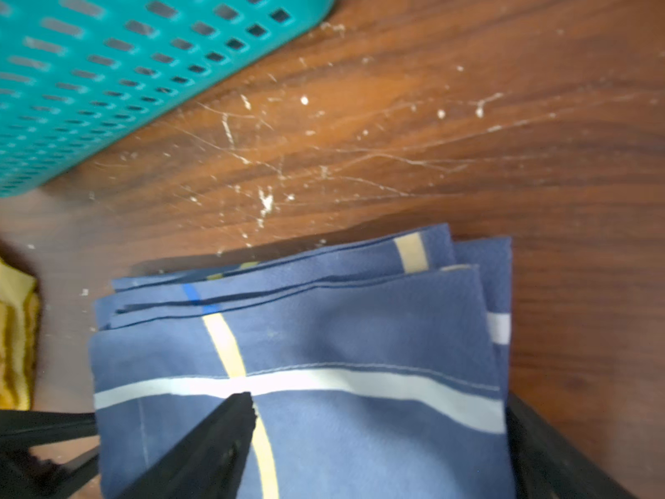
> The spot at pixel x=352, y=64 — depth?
11 centimetres.
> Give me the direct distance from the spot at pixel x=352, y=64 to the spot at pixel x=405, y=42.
2 centimetres.
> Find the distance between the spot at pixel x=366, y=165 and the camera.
11 centimetres.
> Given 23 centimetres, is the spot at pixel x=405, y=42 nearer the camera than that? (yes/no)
Yes.
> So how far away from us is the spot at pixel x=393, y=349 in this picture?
10 centimetres.
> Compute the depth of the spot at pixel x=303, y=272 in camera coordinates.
11 centimetres.
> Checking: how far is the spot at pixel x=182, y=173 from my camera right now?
16 centimetres.
